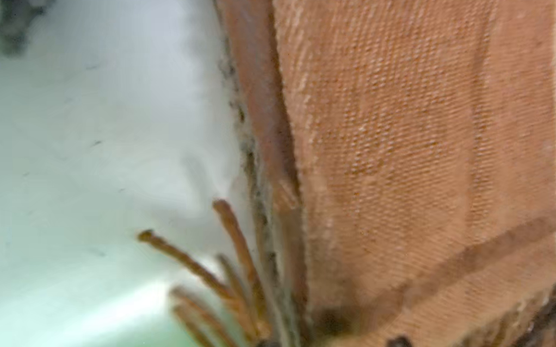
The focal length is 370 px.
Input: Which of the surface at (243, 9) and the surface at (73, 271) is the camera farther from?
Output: surface at (73, 271)
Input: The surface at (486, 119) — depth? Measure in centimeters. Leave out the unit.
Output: 10.7
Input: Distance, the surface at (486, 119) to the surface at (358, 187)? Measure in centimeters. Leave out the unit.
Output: 4.7
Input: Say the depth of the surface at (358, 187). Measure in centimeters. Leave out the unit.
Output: 10.7
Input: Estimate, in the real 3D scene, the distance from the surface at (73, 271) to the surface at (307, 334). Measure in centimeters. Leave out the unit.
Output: 6.9
